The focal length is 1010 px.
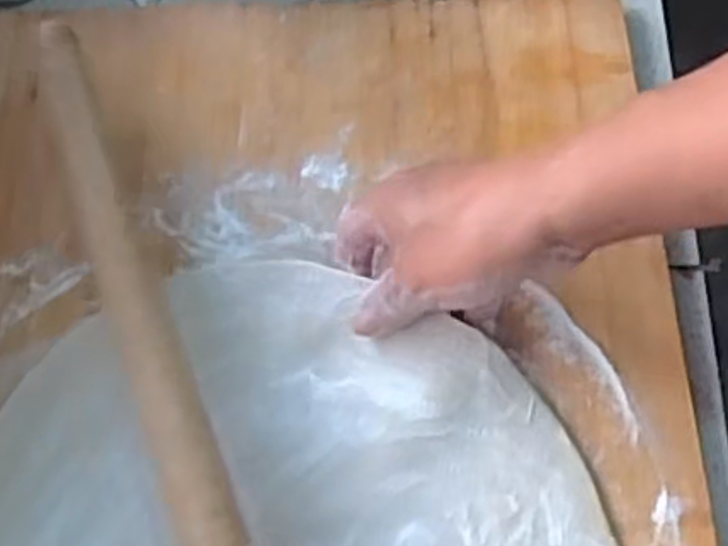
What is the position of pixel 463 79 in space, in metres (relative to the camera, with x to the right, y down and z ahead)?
(0.059, -0.115, 0.594)

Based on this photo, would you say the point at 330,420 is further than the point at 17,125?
No

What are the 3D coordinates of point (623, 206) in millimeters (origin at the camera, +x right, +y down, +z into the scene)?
(103, -27, 408)

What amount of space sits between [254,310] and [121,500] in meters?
0.11

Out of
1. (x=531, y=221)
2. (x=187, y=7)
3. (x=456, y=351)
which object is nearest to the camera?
(x=531, y=221)

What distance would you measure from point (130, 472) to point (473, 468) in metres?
0.17

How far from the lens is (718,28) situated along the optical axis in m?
1.62

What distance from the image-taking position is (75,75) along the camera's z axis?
1.745 ft

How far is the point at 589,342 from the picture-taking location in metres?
0.53

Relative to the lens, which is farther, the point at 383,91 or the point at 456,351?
the point at 383,91

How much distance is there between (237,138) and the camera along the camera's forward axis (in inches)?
22.68

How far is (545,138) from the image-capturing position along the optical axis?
0.58 m

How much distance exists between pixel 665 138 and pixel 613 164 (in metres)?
0.02

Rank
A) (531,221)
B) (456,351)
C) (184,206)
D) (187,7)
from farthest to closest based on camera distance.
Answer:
(187,7) > (184,206) > (456,351) > (531,221)

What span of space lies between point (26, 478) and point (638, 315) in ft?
1.06

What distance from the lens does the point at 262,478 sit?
49.7cm

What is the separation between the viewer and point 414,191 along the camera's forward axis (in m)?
0.45

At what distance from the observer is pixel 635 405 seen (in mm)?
516

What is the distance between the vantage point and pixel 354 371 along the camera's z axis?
0.51m

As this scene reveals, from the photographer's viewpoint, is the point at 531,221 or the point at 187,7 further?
the point at 187,7

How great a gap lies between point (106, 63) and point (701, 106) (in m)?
0.36

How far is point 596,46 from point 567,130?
2.38 inches

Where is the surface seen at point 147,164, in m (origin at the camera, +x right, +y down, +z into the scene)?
(-0.126, -0.063, 0.579)
